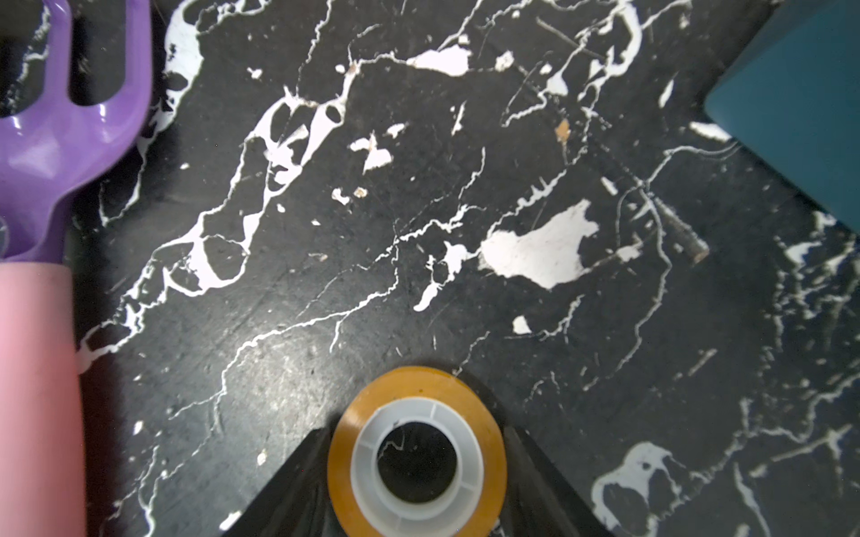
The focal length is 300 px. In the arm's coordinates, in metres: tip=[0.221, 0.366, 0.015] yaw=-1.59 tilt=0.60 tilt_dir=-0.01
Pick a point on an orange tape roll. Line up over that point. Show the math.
Orange tape roll: pixel (413, 394)
Where the gripper would land: (419, 442)
Gap right in the image ≈ -0.002 m
Gap up in the image ≈ 0.015 m
Image right, in the arm's axes = (cos(yaw), sin(yaw)) = (cos(-1.59), sin(-1.59)) = (-0.019, -1.000)
Image up, in the arm's axes = (-sin(yaw), cos(yaw)) = (1.000, -0.019)
Move = gap right · image right + gap up · image up = -0.002 · (-0.019, -1.000) + 0.015 · (1.000, -0.019) = (0.015, 0.002) m
Target = tip + move = (0.221, 0.366) + (0.015, 0.002) = (0.236, 0.368) m
Length of the move = √(0.015² + 0.002²) = 0.015 m
Lined up to begin with (within 0.02 m)? 0.015 < 0.02, so yes
